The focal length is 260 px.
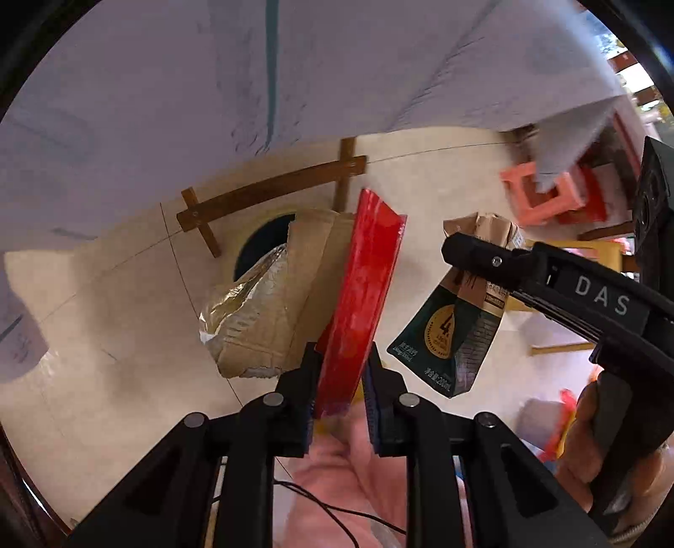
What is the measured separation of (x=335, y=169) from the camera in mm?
507

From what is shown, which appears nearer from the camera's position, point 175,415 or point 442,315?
point 442,315

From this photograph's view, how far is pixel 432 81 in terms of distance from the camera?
97mm

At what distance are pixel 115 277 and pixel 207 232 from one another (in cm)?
30.6

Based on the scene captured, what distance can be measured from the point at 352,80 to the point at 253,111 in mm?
45

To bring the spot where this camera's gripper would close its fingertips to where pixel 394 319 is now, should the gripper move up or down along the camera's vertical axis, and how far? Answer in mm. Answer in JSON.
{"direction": "down", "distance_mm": 54}

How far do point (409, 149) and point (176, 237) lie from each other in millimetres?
723

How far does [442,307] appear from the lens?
5.51 inches

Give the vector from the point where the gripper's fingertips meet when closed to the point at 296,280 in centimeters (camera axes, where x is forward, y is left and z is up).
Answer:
(0.3, 2.0, 3.7)

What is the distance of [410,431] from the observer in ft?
0.210

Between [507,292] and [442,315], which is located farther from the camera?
[442,315]

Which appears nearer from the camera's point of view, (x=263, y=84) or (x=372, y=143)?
(x=263, y=84)

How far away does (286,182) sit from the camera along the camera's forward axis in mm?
474

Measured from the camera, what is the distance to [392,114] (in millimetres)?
128

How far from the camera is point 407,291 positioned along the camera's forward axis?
68.2 centimetres

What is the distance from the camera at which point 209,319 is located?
0.482ft

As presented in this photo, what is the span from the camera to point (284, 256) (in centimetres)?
13.4

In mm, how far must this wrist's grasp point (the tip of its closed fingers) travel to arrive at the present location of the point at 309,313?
24

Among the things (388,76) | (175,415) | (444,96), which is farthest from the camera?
(175,415)

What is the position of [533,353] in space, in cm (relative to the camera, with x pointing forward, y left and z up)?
(85.7, -86.4, -29.7)

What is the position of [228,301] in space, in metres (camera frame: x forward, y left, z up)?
(0.147, 0.064, -0.009)

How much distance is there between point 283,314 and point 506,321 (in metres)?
0.950

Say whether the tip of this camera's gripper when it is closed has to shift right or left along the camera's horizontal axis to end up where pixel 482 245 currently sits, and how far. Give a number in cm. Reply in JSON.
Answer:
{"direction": "right", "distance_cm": 7.0}

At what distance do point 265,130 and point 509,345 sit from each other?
3.387ft

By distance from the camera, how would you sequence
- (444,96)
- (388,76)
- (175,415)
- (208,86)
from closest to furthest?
(208,86)
(388,76)
(444,96)
(175,415)

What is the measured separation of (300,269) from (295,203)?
0.533 m

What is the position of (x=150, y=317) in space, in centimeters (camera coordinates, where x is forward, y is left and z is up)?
(50.9, 44.5, -7.8)
